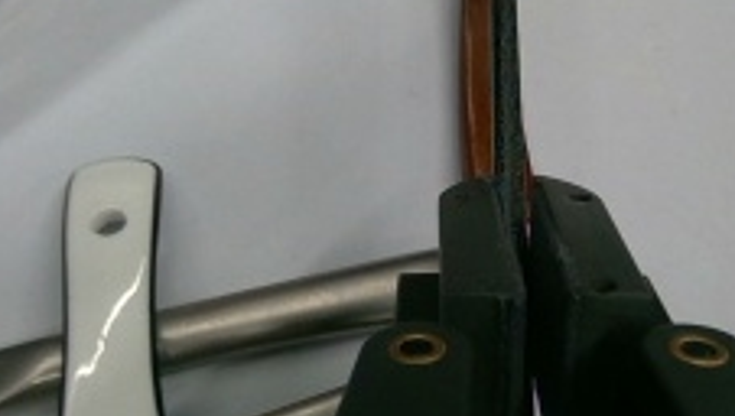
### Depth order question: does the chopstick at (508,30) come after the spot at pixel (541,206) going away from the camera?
yep

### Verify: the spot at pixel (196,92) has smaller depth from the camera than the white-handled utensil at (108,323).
nope

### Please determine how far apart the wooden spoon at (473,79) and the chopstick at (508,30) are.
From the wooden spoon at (473,79) to the chopstick at (508,30) it is 2 in.

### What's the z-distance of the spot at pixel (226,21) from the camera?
The camera's distance to the spot at pixel (226,21) comes out to 7 in.

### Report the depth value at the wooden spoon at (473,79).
From the lens, the wooden spoon at (473,79) is about 7 in away.

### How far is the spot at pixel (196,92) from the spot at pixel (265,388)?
The distance from the spot at pixel (196,92) to the spot at pixel (265,388) is 3 in.

